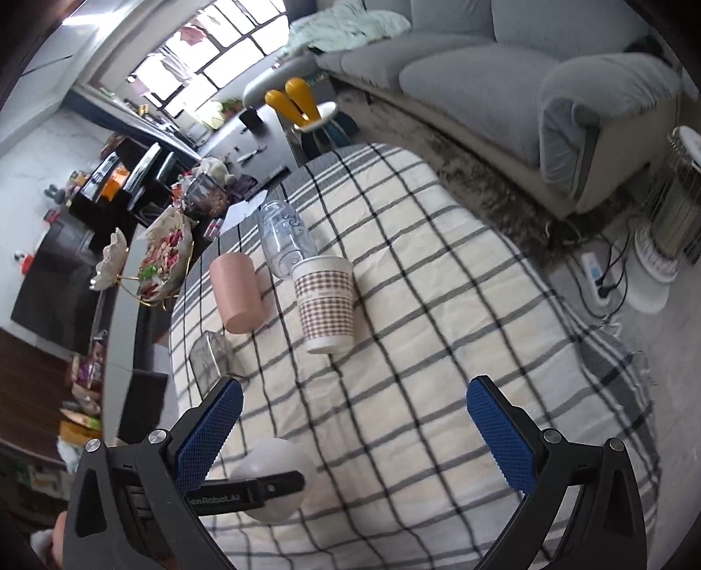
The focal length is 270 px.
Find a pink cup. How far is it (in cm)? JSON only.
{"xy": [232, 272], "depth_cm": 35.8}
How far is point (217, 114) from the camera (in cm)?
318.0
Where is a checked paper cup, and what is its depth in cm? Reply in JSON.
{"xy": [322, 278], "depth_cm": 27.7}
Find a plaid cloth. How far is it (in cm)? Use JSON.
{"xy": [410, 489], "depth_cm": 21.2}
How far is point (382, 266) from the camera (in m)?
0.325
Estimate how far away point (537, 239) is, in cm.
70.2
